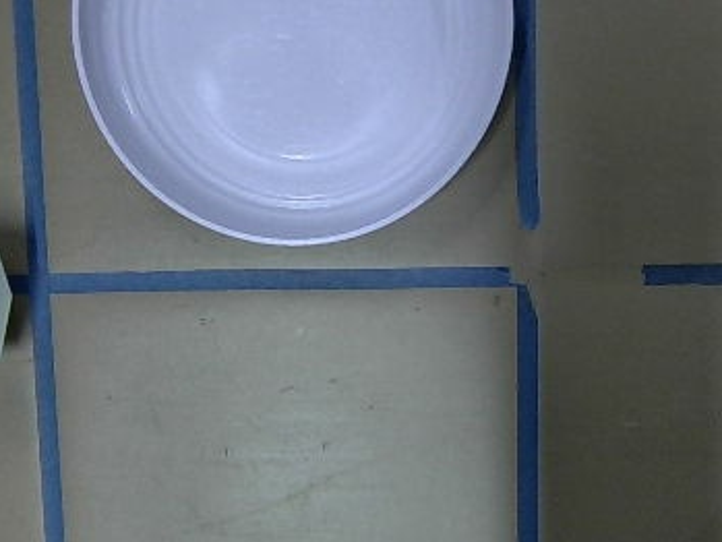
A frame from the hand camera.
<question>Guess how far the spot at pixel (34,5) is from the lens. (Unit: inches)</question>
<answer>18.7 in</answer>
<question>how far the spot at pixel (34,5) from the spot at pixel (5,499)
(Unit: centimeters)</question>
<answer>24.7 cm</answer>
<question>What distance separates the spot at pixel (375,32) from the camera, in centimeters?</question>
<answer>45.1 cm</answer>
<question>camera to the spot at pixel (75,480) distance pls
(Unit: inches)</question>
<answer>19.8 in</answer>
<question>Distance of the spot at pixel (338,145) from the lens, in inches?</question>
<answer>18.1 in</answer>
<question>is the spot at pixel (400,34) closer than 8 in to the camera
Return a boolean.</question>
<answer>false</answer>
